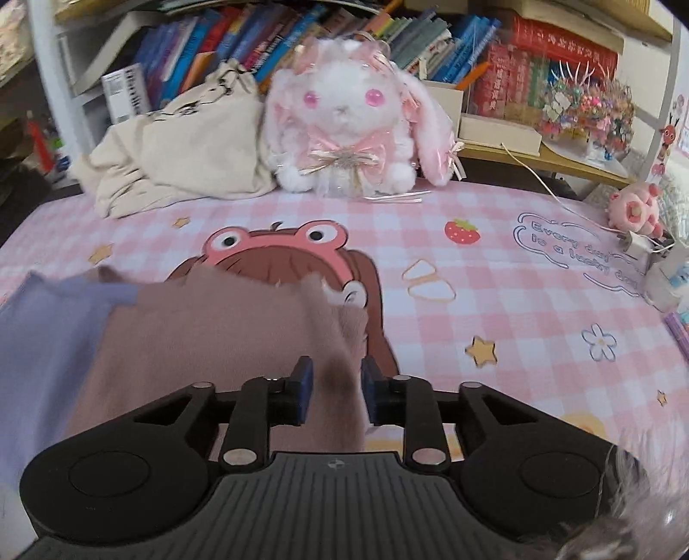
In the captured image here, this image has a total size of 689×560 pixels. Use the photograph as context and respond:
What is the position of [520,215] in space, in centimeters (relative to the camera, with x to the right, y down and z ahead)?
(22.2, -8.5, 32.9)

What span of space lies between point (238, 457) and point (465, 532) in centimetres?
4.4

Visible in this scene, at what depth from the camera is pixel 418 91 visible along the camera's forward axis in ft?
0.893

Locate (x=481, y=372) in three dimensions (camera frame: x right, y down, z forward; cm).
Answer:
(10.4, 6.0, 20.3)

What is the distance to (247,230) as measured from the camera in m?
0.317

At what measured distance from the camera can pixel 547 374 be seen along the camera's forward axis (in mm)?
196

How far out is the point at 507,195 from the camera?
1.176ft

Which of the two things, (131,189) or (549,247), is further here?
(131,189)

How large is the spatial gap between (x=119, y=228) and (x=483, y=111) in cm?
51.5

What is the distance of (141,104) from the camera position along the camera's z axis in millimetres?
364

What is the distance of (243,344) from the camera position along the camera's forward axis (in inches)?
7.91

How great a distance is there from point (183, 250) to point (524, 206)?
0.400 meters

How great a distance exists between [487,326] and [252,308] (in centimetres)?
17.8

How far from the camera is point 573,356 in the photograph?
20.3cm

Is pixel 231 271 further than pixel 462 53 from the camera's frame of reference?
No

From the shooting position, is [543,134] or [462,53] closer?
[462,53]

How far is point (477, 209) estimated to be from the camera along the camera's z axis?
1.098 ft

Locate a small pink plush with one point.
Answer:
[635,211]
